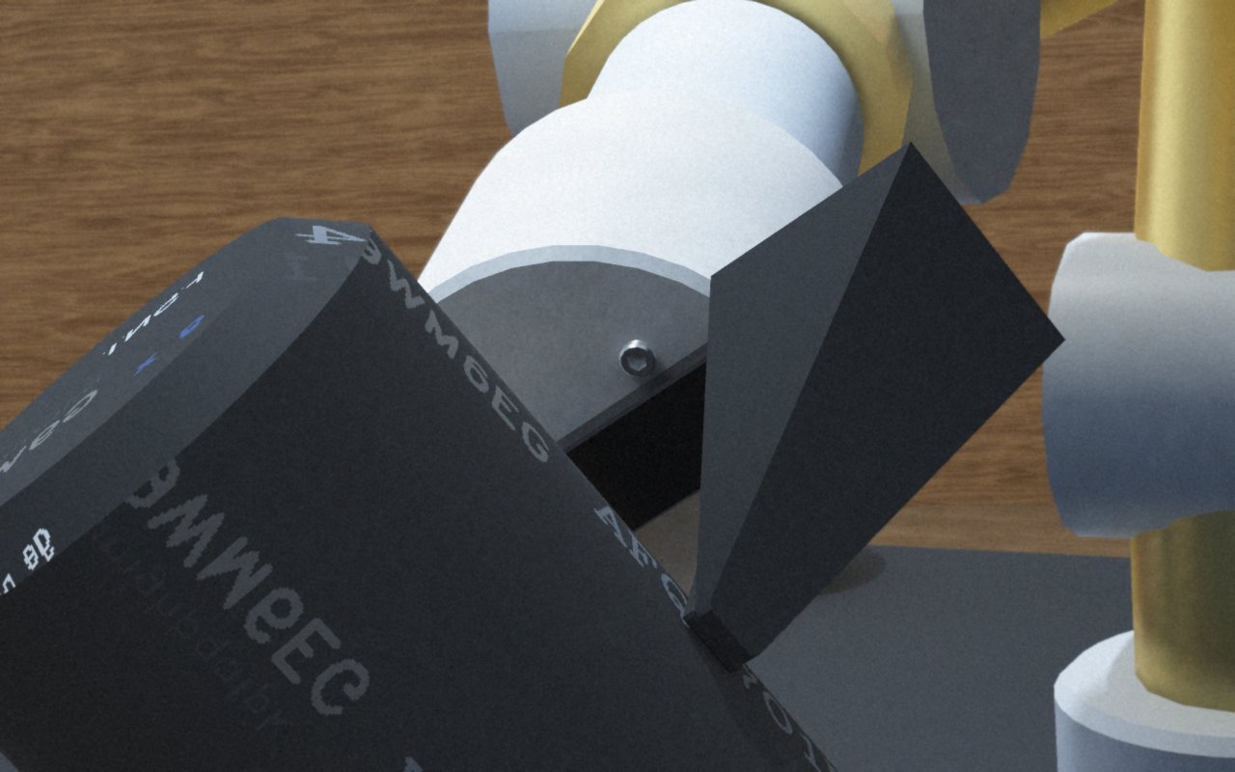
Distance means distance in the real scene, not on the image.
straight-line distance point x=1199, y=71 to point x=1025, y=541 ... 328.1 centimetres
camera depth of point x=1127, y=276 ... 68.2 centimetres
distance from camera to point x=1194, y=581 ... 68.5 centimetres
point x=1025, y=541 distance from lens ... 391.8 centimetres
camera depth of point x=1199, y=71 ... 68.6 centimetres
point x=163, y=359 range from camera ... 25.4 centimetres
distance camera to point x=1119, y=621 ... 87.8 centimetres
